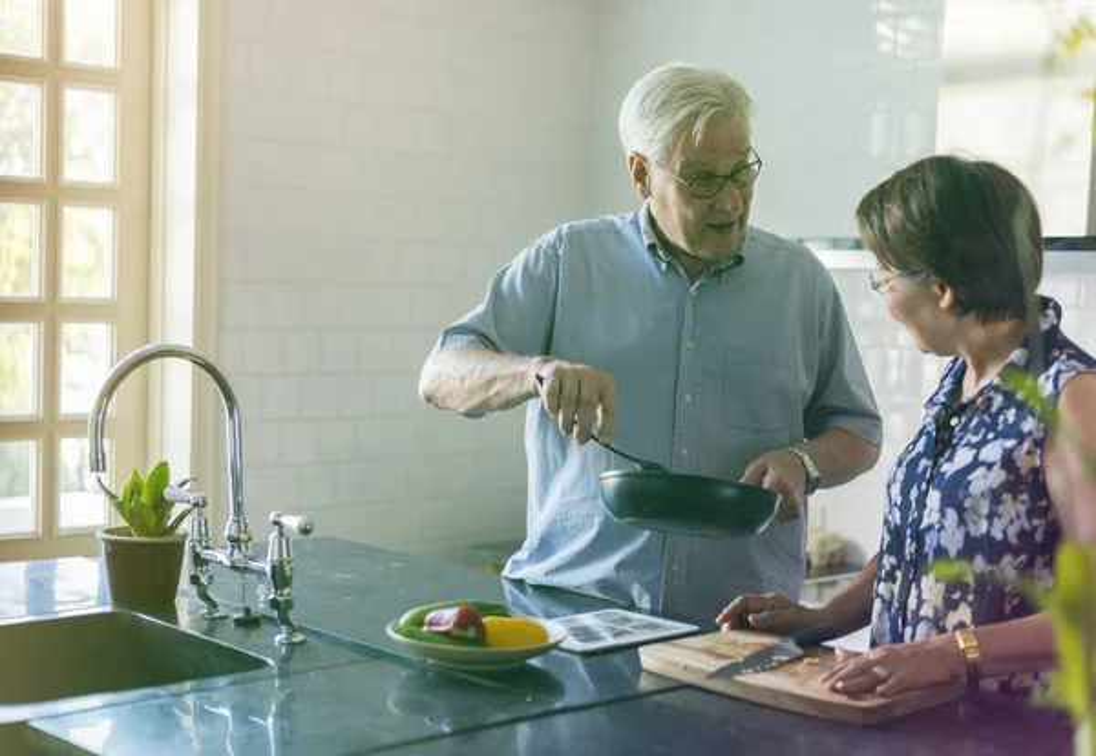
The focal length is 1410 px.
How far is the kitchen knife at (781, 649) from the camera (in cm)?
207.0
